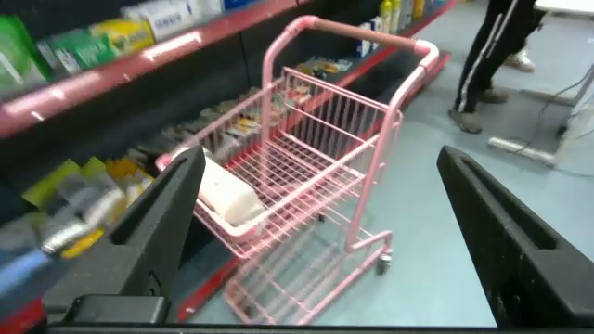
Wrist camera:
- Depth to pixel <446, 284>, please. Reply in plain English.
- The estimated depth of pixel <446, 284> from the camera is 1.120 metres.
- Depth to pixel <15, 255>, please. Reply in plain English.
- The estimated depth of pixel <15, 255> from the camera is 0.758 metres.
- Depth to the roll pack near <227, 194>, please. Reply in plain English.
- The estimated depth of the roll pack near <227, 194> from the camera is 0.566 metres.
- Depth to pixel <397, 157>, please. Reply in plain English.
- The estimated depth of pixel <397, 157> from the camera is 1.567 metres.
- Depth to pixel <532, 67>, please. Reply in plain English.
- The estimated depth of pixel <532, 67> from the camera is 2.059 metres.
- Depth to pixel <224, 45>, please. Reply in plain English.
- The estimated depth of pixel <224, 45> from the camera is 1.096 metres.
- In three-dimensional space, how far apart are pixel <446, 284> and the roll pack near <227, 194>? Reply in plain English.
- The direct distance between pixel <446, 284> and the roll pack near <227, 194> works out to 0.964 metres.
